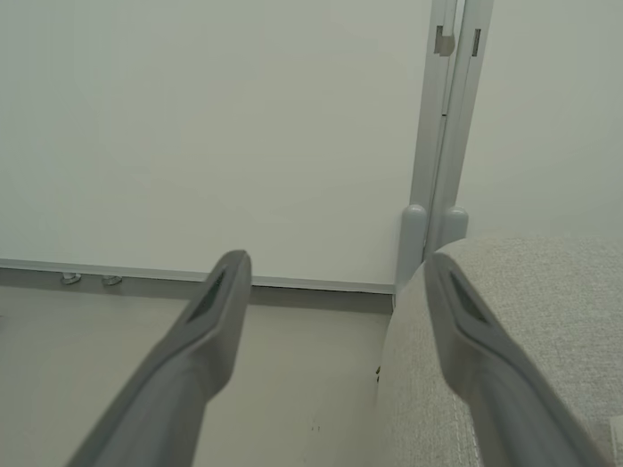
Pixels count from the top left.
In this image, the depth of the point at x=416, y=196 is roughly 69.6 cm.
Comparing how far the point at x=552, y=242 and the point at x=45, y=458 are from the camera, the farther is the point at x=45, y=458.
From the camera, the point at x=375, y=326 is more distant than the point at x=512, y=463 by 72.9 cm.
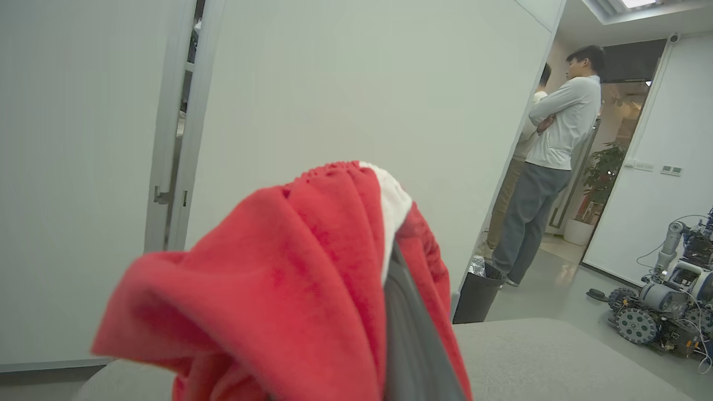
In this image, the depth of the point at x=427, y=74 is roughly 75.2 cm.
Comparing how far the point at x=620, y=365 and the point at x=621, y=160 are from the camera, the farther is the point at x=621, y=160.
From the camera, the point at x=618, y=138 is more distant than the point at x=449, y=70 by 235.4 cm.
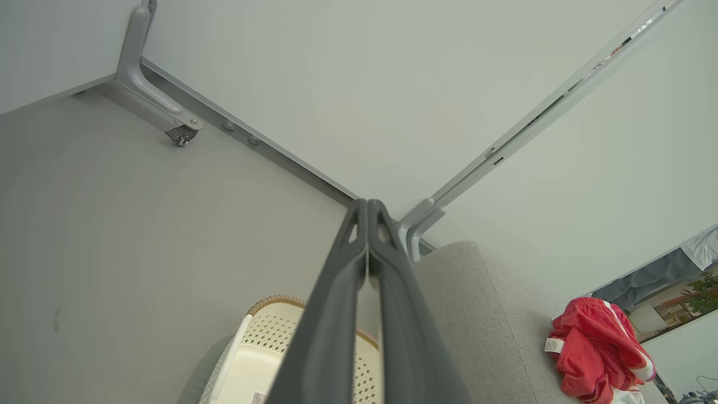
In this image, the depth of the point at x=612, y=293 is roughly 181.4 cm.
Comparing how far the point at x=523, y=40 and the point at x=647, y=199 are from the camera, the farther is the point at x=647, y=199.
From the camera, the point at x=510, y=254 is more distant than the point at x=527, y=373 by 68.6 cm.
